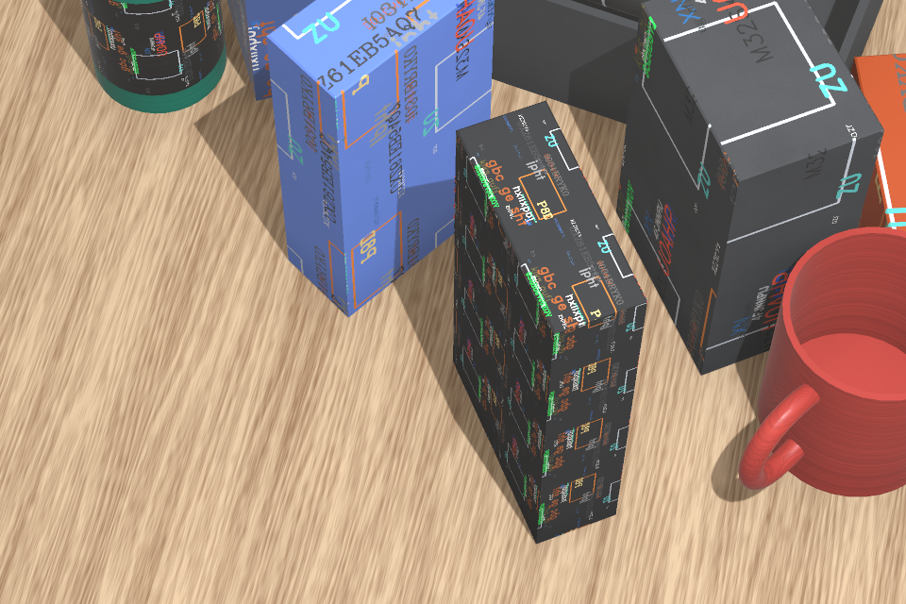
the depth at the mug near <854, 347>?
1122 millimetres.
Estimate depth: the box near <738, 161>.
982 millimetres.
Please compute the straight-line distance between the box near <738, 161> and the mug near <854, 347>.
172 millimetres.
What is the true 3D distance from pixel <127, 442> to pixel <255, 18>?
197 millimetres.
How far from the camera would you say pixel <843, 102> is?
996 millimetres.
